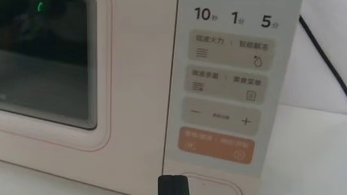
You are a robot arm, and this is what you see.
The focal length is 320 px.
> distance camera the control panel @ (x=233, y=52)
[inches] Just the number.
8.6
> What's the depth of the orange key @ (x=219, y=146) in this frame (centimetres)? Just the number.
24.9
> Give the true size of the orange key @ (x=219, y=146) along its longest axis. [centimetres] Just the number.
5.8
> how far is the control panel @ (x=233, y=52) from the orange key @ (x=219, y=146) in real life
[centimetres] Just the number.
7.8
